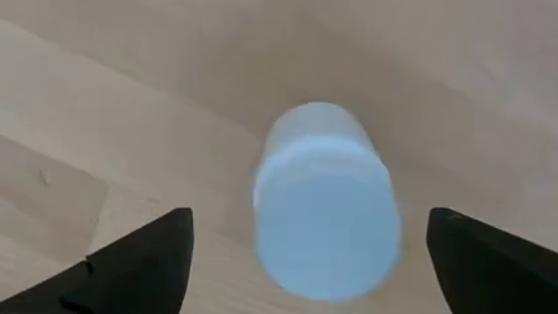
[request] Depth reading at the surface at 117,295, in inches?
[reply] Around 2.6 inches.
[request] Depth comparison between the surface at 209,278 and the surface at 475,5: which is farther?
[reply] Looks like the surface at 209,278.
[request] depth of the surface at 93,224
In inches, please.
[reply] 7.5 inches, roughly.
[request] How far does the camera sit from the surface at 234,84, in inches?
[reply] 6.7 inches from the camera.
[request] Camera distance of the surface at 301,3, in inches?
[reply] 6.3 inches, roughly.
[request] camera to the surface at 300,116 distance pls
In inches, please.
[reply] Depth: 6.2 inches.
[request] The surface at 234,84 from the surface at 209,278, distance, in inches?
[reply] Somewhere around 3.6 inches.
